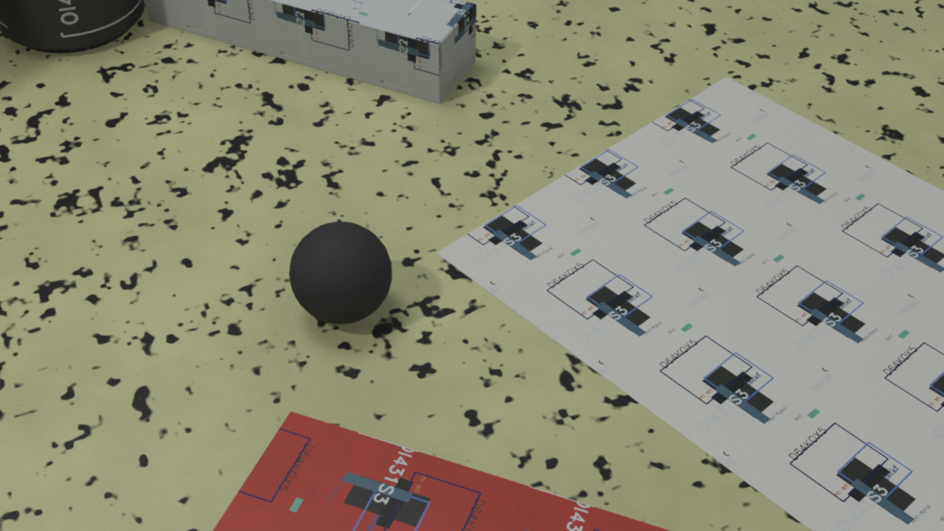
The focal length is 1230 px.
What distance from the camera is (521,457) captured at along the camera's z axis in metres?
0.468

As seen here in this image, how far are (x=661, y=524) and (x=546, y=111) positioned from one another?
259mm

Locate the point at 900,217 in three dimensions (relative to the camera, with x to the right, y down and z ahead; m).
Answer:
(0.201, -0.022, 0.575)

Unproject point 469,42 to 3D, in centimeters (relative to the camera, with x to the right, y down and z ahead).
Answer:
(-0.1, -11.9, 65.1)

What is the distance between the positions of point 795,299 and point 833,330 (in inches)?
0.87

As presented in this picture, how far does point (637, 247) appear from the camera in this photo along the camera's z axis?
557 mm

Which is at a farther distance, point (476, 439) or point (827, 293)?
point (827, 293)

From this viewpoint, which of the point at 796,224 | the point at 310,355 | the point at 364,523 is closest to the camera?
the point at 364,523

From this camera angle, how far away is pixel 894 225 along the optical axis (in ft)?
1.872

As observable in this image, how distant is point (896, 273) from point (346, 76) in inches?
11.70

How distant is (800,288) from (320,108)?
0.853ft

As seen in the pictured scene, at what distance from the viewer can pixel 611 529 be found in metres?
0.420

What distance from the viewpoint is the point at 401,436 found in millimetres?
475

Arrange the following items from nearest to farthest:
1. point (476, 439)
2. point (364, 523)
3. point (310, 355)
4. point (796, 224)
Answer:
point (364, 523) → point (476, 439) → point (310, 355) → point (796, 224)

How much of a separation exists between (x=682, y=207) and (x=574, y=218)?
53mm

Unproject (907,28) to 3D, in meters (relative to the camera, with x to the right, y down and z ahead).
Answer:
(0.248, -0.135, 0.699)

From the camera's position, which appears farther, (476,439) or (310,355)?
(310,355)

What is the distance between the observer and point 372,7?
639 mm

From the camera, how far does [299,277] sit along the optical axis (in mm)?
497

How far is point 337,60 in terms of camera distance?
25.61 inches

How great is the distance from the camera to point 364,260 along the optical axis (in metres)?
0.494

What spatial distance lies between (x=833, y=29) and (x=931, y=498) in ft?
1.078

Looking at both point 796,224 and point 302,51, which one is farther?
point 302,51
